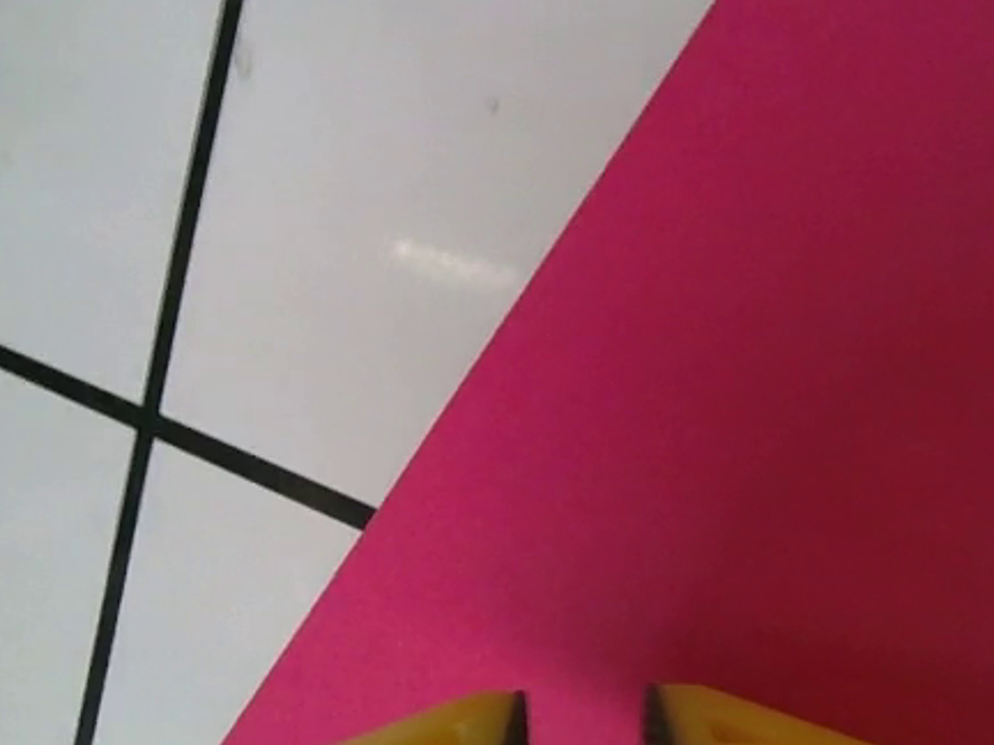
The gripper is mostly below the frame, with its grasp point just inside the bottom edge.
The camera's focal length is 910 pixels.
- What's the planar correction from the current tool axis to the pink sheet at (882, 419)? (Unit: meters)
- 0.032 m to the right, then 0.026 m up
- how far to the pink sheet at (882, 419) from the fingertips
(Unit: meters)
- Roughly 0.046 m
